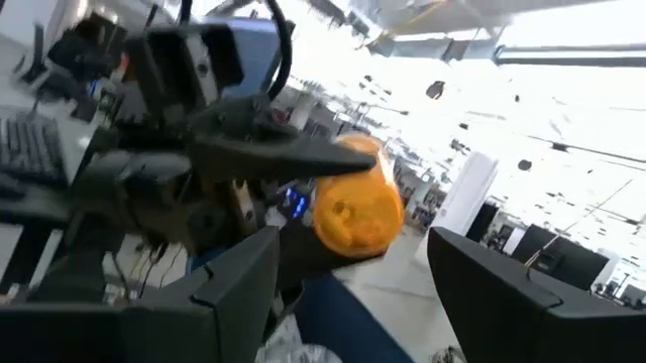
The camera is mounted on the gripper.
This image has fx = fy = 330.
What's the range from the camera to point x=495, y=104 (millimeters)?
4637 mm.
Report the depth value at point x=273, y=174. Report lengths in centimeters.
14.0 cm.
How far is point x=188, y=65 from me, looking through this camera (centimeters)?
15.2 cm.
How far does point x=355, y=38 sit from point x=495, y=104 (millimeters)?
2199 mm.
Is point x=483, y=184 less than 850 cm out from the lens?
Yes.
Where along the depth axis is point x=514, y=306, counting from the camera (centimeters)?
6.5 cm.
